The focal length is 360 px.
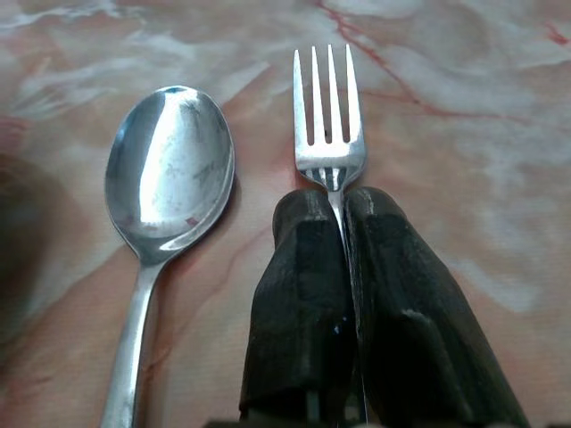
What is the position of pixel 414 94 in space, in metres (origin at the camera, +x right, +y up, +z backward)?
(0.053, 0.048, -0.151)

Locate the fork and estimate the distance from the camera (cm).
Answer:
(330, 157), 12.7 cm

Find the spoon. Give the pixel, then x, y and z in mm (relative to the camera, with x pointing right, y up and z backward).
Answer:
(168, 169), at (-36, 12, -109)

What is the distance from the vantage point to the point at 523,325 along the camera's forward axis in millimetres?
95

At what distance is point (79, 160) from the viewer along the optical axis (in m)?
0.131

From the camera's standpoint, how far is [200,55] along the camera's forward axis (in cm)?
16.8

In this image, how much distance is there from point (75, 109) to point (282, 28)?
4.07 inches

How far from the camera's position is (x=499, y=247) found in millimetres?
108

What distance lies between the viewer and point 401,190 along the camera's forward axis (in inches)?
4.72

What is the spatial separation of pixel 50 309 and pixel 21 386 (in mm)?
19

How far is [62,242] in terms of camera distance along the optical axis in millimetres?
110

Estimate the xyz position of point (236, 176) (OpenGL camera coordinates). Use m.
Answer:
(-0.017, 0.011, -0.123)

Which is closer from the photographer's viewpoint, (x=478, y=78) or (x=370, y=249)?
(x=370, y=249)

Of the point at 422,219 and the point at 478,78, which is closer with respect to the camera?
the point at 422,219

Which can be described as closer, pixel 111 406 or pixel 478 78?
pixel 111 406

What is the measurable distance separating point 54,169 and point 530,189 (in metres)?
0.165

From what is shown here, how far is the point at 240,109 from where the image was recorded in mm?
145

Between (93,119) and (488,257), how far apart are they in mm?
150

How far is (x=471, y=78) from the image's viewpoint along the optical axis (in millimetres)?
158
